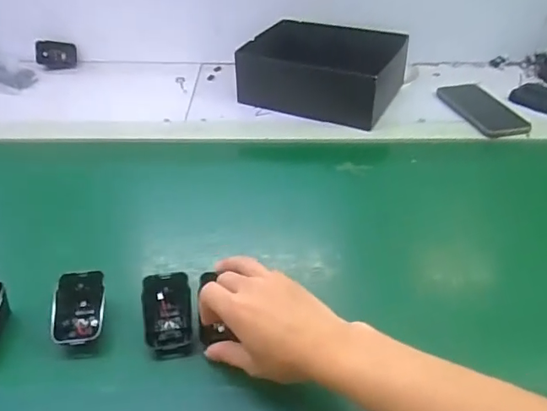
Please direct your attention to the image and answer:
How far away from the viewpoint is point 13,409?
41.6 centimetres

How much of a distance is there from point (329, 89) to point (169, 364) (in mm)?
470

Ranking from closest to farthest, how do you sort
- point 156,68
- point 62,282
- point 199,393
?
point 199,393 → point 62,282 → point 156,68

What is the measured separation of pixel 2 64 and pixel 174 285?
2.256 feet

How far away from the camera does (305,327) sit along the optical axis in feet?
1.207

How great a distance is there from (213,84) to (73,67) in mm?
278

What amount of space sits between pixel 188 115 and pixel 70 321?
0.424m

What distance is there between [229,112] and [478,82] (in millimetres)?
441

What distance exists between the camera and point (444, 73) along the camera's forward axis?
922 mm

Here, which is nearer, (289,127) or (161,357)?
(161,357)

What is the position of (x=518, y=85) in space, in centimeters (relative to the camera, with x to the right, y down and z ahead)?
(41.1, -20.0, 85.1)

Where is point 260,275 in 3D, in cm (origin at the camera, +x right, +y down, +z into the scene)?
(-1.1, 5.9, 42.7)

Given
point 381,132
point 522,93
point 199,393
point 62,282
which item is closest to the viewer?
point 199,393

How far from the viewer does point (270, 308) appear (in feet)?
1.254

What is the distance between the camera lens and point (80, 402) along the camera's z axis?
0.424 m

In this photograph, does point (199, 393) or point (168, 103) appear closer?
point (199, 393)

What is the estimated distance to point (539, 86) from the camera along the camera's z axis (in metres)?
0.828

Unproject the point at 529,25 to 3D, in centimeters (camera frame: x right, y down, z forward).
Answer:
(46.6, -32.6, 92.2)

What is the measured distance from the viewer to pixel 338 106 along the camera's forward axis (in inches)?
29.89

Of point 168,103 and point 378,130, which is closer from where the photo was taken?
point 378,130

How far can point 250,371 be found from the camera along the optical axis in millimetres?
401

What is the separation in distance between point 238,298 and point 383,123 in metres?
0.467

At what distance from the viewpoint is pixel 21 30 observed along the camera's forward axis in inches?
37.35
